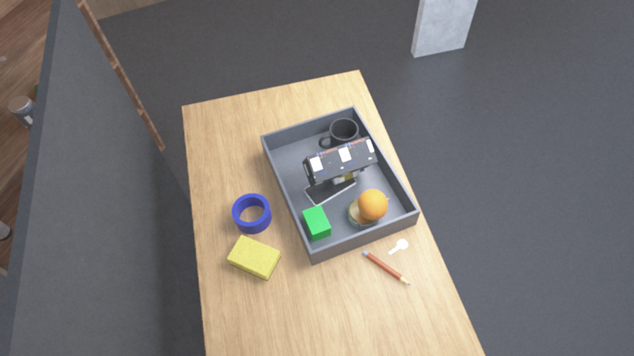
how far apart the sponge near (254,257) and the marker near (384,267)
0.33 m or so.

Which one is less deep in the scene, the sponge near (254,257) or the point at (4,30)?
The sponge near (254,257) is closer.

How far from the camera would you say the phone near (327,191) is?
1.20 m, roughly.

